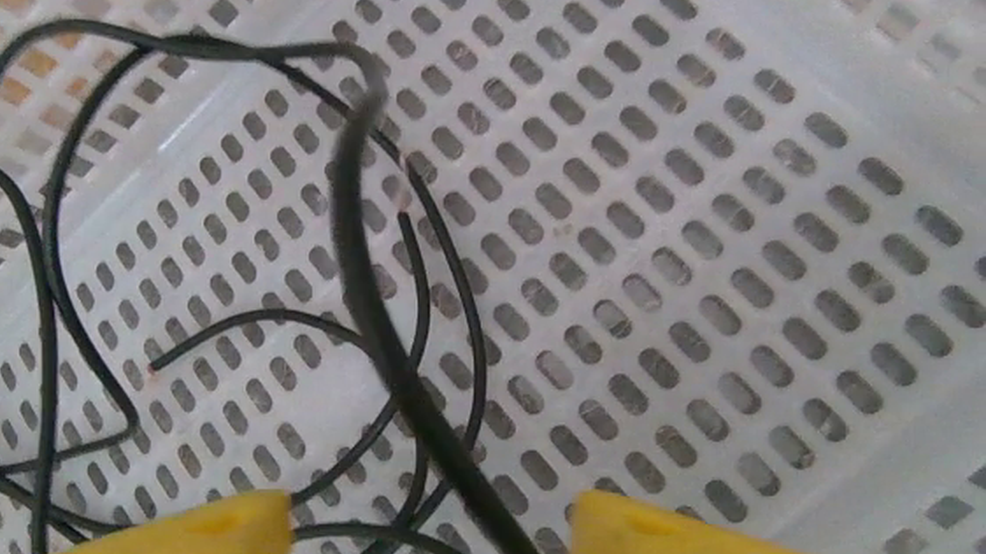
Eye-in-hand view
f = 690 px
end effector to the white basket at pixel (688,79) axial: 10.4 centimeters
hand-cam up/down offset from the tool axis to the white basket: up 4.0 centimeters
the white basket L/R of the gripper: right
